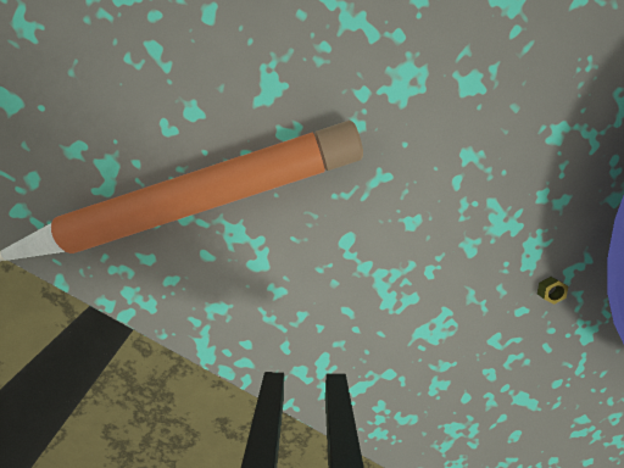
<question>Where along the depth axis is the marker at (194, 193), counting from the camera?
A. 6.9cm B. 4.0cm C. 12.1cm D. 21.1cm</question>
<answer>C</answer>
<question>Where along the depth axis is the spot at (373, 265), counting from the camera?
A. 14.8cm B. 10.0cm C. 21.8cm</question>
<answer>A</answer>
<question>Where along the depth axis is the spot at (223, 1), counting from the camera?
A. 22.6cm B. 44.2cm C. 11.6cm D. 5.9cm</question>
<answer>C</answer>
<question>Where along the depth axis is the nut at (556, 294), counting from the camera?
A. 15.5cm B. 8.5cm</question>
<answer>A</answer>
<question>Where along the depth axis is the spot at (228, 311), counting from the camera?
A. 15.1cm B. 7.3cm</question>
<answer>A</answer>
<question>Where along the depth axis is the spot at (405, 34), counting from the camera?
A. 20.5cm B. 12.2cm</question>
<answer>B</answer>
